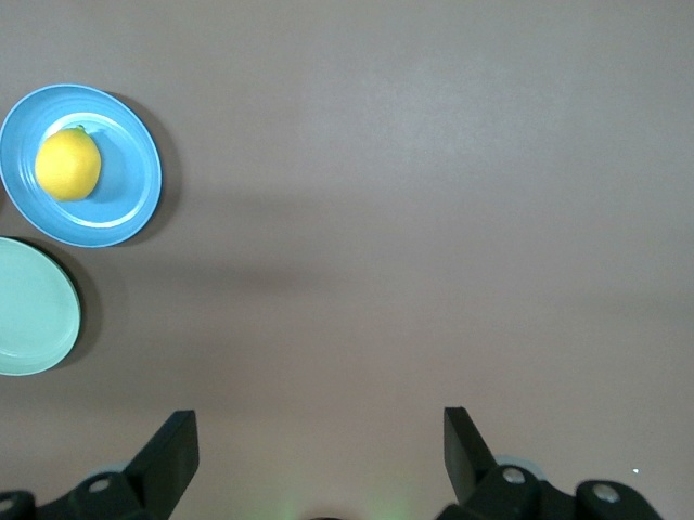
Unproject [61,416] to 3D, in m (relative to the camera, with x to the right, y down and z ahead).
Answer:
(-0.434, 0.233, 0.625)

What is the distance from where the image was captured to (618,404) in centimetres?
61.9

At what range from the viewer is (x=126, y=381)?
2.006 feet

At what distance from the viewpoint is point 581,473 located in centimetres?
64.8

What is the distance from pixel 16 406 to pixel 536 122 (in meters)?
0.84

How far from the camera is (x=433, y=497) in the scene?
2.161ft

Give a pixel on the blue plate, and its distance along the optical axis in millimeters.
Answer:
[131, 207], 541 millimeters

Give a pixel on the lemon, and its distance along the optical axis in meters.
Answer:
[68, 165], 0.476 meters

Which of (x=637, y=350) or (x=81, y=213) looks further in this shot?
(x=637, y=350)

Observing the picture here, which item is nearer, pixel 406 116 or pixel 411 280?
pixel 406 116

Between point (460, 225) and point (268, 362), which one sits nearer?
point (460, 225)

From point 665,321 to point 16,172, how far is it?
886 mm

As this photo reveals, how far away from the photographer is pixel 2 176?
511 millimetres

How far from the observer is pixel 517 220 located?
553 mm

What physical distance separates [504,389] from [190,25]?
2.101 ft

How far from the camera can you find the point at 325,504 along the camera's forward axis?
2.171 ft

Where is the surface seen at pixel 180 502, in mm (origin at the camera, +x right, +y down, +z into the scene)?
(-269, 383, 661)

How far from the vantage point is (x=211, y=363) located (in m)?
0.60

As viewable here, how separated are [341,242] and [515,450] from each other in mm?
419
